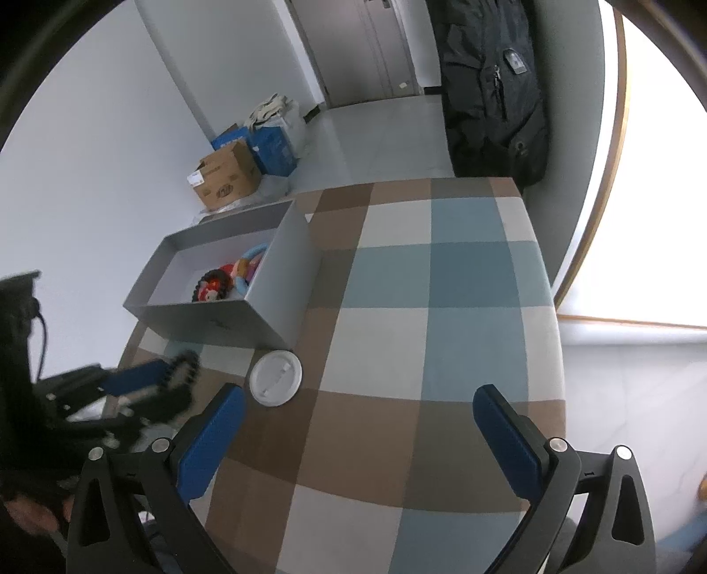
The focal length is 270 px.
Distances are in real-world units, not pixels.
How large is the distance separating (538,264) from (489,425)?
0.466 ft

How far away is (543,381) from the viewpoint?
0.421 feet

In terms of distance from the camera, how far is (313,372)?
0.18 m

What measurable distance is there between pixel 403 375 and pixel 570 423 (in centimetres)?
51.7

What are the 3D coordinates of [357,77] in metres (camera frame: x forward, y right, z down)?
(1.722, -0.027, -1.971)

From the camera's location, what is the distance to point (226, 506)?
0.13 m

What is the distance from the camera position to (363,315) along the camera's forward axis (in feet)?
0.63

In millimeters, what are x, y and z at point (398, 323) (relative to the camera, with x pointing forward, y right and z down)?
(180, 25, 11)

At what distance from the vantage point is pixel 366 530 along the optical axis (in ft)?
0.36

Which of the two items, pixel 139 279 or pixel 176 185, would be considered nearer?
pixel 139 279

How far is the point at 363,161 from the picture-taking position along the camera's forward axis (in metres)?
1.21

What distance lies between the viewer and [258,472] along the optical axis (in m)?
0.14

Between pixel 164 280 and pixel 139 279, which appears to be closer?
pixel 139 279

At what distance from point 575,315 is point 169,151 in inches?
59.46

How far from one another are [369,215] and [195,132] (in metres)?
1.30

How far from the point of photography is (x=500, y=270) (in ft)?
0.59

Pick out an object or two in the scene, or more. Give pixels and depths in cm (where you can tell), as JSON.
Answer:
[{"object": "checkered tablecloth", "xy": [424, 274], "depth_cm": 19.6}, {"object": "dark jacket", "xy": [491, 88]}, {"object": "tie", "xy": [182, 367]}]

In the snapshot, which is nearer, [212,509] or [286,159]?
[212,509]
